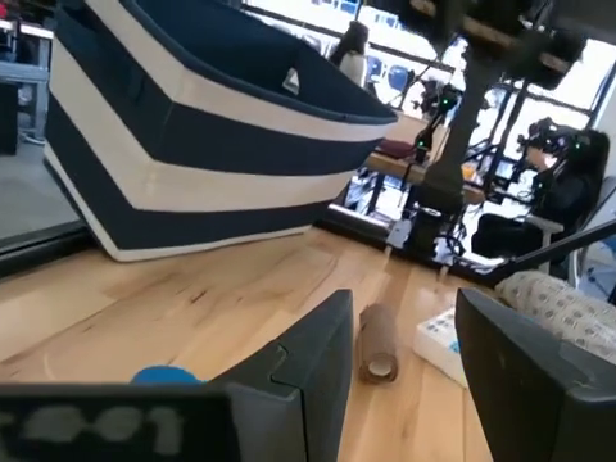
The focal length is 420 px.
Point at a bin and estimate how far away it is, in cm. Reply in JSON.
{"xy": [207, 154], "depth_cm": 36.5}
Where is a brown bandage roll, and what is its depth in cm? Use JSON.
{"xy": [377, 327], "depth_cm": 44.4}
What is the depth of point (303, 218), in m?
0.658
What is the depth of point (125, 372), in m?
0.329
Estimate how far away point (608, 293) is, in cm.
74.7
